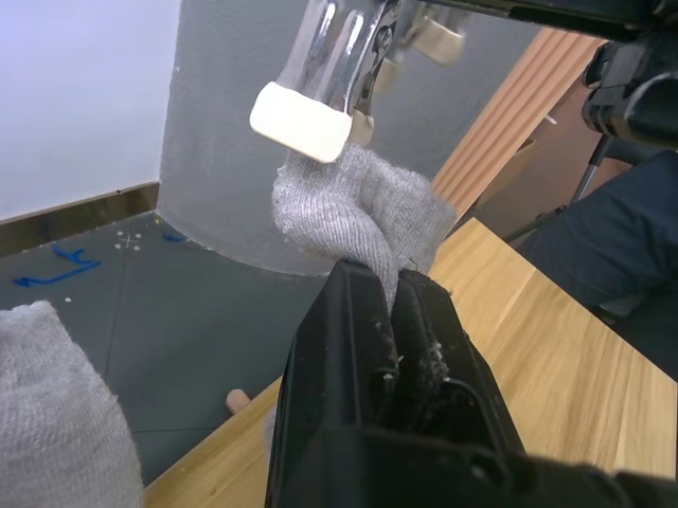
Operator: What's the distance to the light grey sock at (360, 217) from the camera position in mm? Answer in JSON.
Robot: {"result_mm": 91}
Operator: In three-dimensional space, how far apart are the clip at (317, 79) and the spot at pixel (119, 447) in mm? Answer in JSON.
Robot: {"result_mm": 96}
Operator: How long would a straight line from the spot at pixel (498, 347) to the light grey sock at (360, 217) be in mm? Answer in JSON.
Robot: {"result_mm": 255}
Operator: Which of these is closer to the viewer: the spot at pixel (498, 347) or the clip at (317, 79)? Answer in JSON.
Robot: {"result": "clip at (317, 79)"}
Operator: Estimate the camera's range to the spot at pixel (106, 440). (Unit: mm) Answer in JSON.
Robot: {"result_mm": 95}
